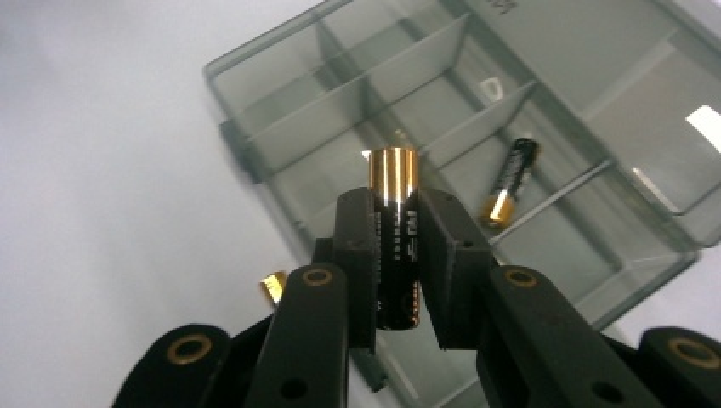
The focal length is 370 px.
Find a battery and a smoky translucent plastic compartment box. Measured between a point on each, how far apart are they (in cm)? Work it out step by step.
Battery: pixel (391, 160), depth ≈ 11.2 cm
Smoky translucent plastic compartment box: pixel (449, 77), depth ≈ 21.7 cm
Gap in the image plane ≈ 7.5 cm
Depth gap = 21.7 - 11.2 = 10.5 cm
Straight-line distance = √(gap in the image plane² + depth gap²) = √(7.5² + 10.5²) = 12.9 cm
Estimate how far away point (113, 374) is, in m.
0.18
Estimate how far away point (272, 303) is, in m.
0.18
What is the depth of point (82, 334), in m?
0.19
